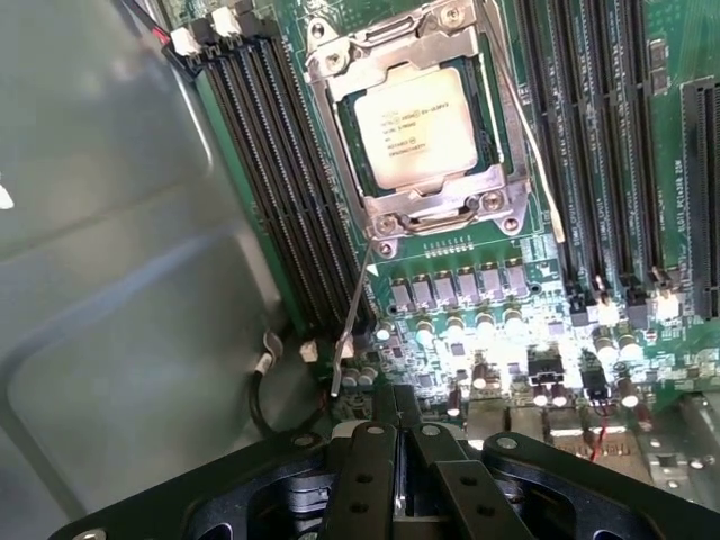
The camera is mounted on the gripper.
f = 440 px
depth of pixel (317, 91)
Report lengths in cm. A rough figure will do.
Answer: 18cm
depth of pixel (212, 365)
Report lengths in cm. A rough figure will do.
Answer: 19cm
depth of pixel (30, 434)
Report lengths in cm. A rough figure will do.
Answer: 12cm
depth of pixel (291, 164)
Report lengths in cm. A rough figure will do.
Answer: 20cm
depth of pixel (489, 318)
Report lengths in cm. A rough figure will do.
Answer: 20cm
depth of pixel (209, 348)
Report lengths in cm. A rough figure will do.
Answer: 19cm
